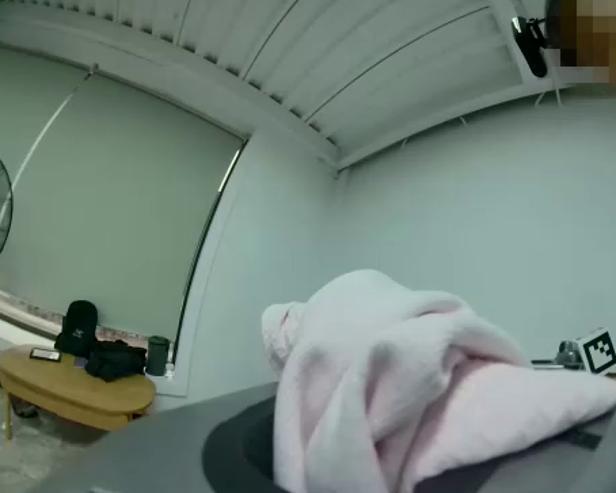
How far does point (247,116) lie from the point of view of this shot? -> Depth: 1.75 meters.
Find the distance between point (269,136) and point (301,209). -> Straight line: 0.76 meters.
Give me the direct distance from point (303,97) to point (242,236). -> 1.37 meters or so.
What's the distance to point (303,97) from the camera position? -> Looks like 1.71 meters.
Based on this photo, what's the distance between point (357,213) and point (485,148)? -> Close to 1.14 meters.
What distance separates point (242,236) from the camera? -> About 1.62 meters.
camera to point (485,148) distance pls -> Depth: 1.00 meters.
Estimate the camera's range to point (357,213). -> I'd say 1.82 meters.
